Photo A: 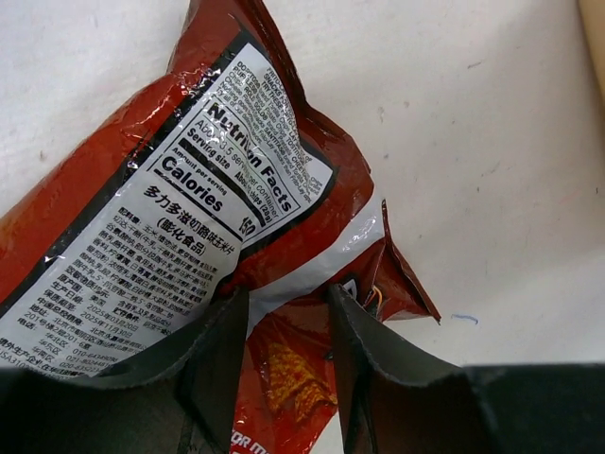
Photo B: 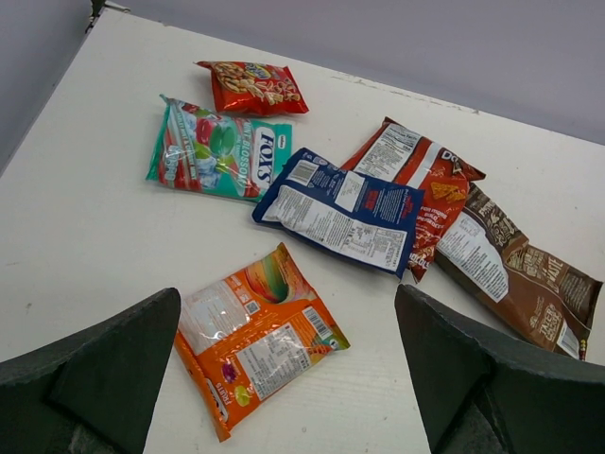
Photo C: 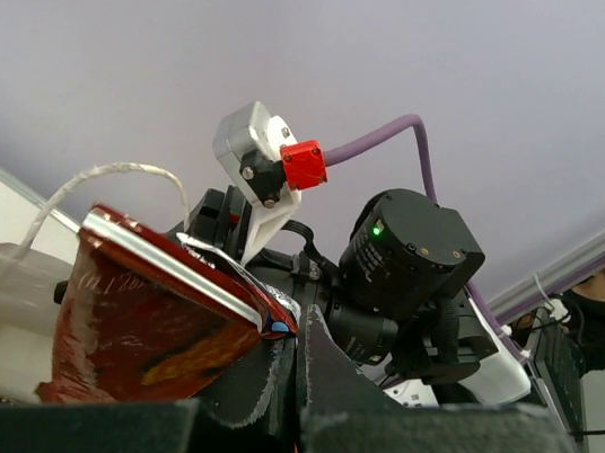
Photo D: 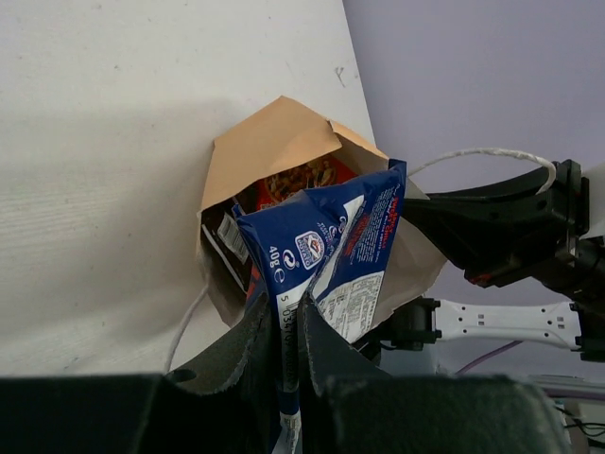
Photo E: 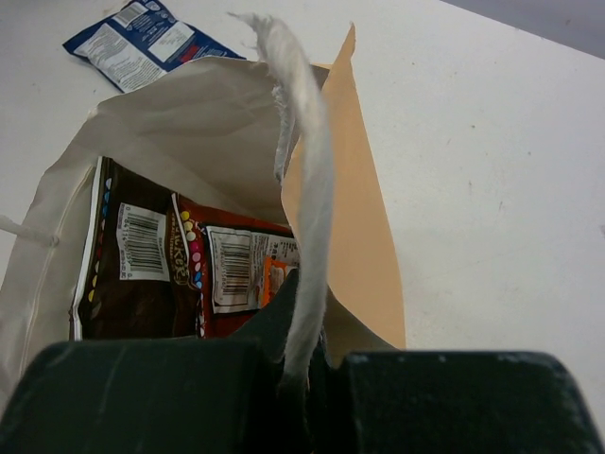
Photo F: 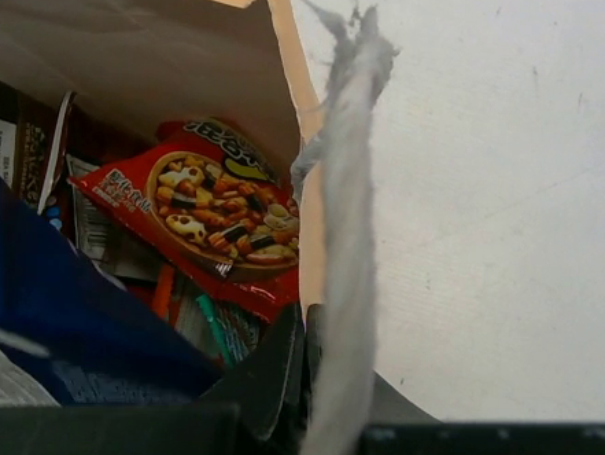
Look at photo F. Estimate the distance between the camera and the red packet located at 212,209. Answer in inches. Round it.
9

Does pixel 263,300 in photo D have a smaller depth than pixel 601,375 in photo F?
Yes.

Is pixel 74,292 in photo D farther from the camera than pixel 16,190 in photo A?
Yes.

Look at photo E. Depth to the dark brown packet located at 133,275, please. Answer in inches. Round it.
8

